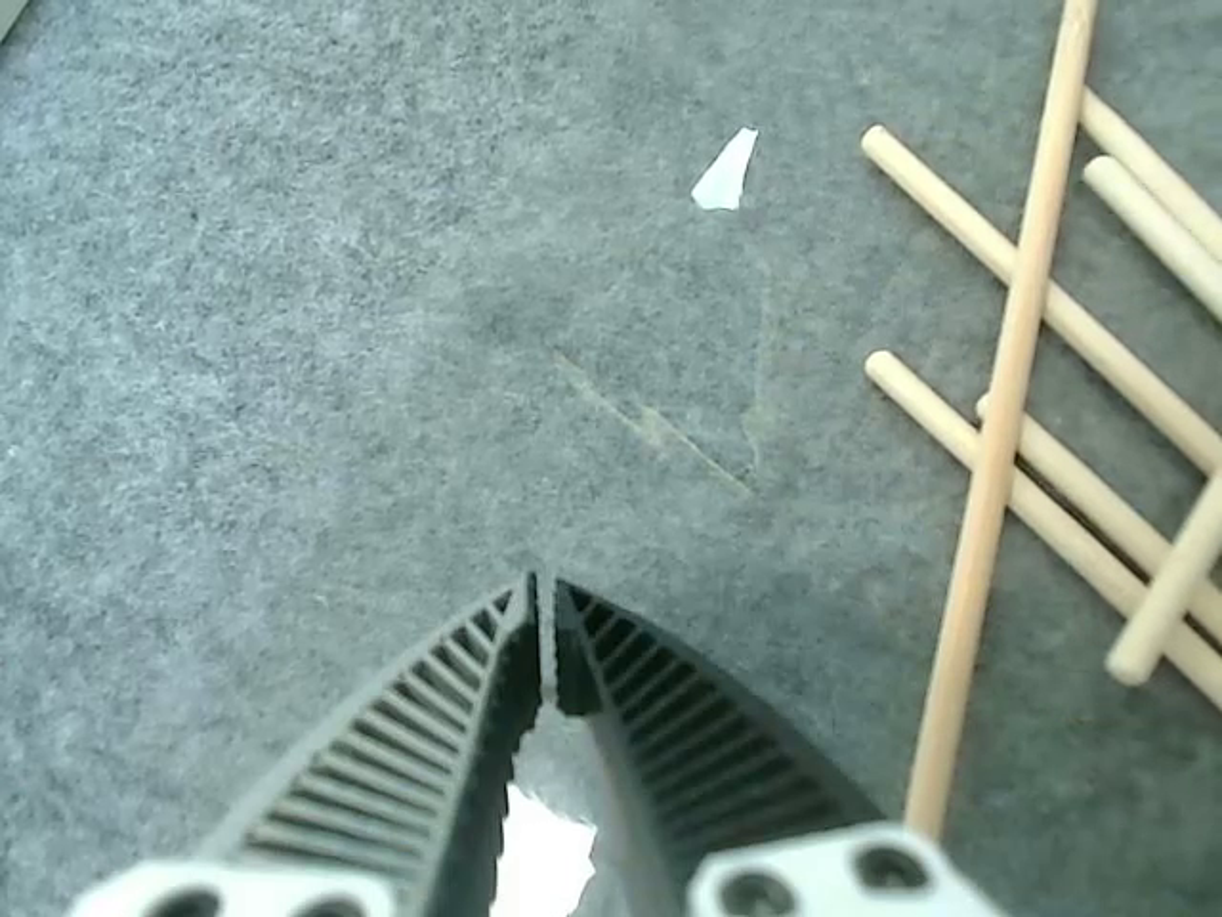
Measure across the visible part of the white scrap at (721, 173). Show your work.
True size ≈ 1.3 cm
Opposite edges: (712, 210), (731, 138)
Size in the image = √((731 - 712)² + (210 - 138)²) = 74 px
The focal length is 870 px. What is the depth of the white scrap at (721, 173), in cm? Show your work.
Depth = focal length · true size / size in the image = 870 · 1.3 / 74 = 15.3 cm
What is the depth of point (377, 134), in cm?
16.2
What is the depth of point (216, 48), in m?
0.170
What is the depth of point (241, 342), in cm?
15.9
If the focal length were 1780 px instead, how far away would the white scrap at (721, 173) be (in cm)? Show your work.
Depth = focal length · true size / size in the image = 1780 · 1.3 / 74 = 31.3 cm
